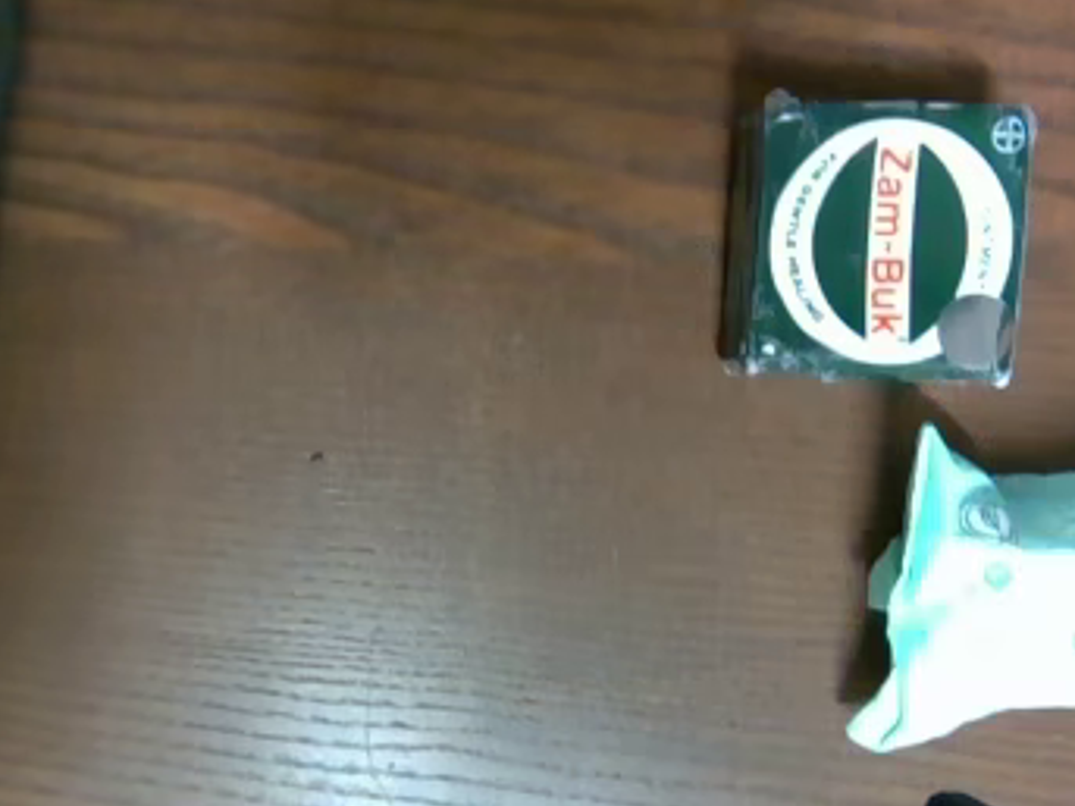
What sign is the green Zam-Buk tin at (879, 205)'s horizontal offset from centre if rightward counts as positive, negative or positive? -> positive
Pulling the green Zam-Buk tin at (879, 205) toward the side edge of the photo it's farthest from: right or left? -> left
